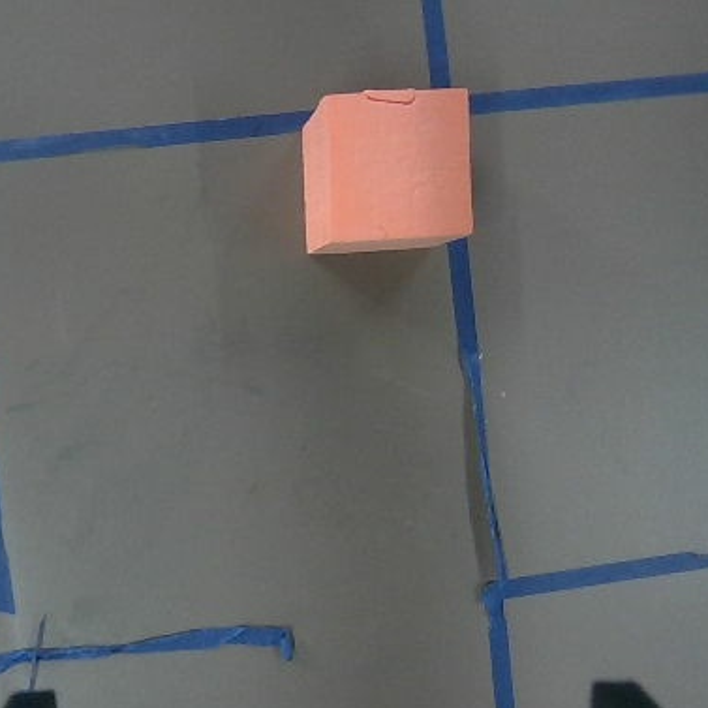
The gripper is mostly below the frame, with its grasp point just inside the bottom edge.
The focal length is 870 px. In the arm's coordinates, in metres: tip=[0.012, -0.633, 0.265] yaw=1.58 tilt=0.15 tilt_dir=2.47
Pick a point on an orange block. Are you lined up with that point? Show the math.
Orange block: at (385, 153)
Spot straight below the gripper: (233, 518)
Gap right in the picture ≈ 0.061 m
Gap up in the picture ≈ 0.157 m
Picture right, in the arm's axes = (cos(yaw), sin(yaw)) = (cos(1.58), sin(1.58)) = (-0.009, 1.000)
Picture up, in the arm's axes = (-sin(yaw), cos(yaw)) = (-1.000, -0.009)
Move = gap right × picture right + gap up × picture up = 0.061 × (-0.009, 1.000) + 0.157 × (-1.000, -0.009) = (-0.158, 0.060) m
Goal = tip + move = (0.012, -0.633) + (-0.158, 0.060) = (-0.146, -0.573) m
Length of the move = √((-0.158)² + 0.060²) = 0.169 m
Lined up (within 0.02 m)? 0.169 ≥ 0.02, so no
